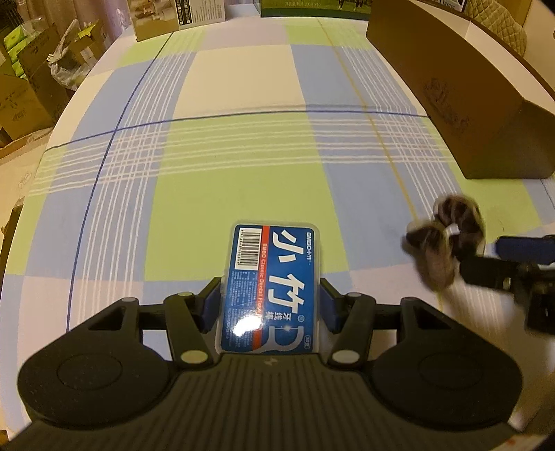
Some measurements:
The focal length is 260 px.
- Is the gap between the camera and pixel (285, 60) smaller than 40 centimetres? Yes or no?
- yes
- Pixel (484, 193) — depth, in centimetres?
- 21.2 centimetres
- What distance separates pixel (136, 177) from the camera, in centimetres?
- 21.4 centimetres
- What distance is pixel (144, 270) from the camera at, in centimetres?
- 17.3 centimetres
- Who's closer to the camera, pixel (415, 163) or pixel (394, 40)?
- pixel (415, 163)
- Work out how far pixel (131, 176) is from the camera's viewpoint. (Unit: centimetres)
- 21.4 centimetres
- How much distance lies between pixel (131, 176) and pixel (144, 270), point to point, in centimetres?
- 9.6 centimetres
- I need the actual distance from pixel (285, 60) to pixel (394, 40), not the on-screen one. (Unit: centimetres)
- 17.6 centimetres
